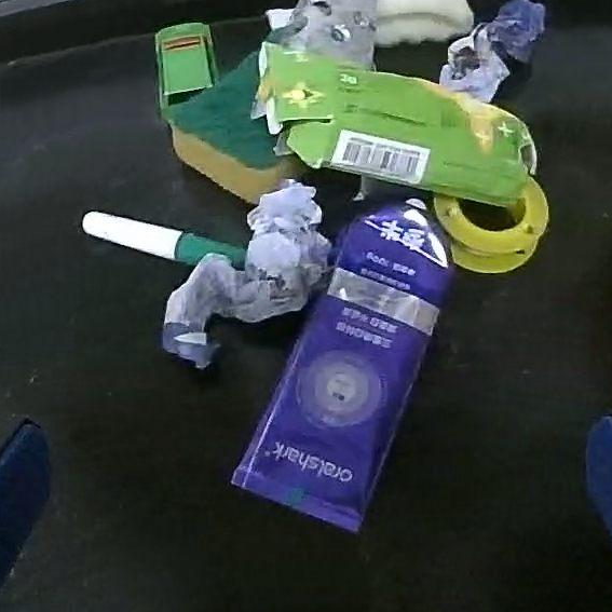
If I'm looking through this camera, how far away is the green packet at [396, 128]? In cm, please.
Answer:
27.0 cm
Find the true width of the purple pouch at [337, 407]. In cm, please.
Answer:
5.0 cm
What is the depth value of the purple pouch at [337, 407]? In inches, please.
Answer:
10.1 in
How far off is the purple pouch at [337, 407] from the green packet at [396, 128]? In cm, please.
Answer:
11.6 cm
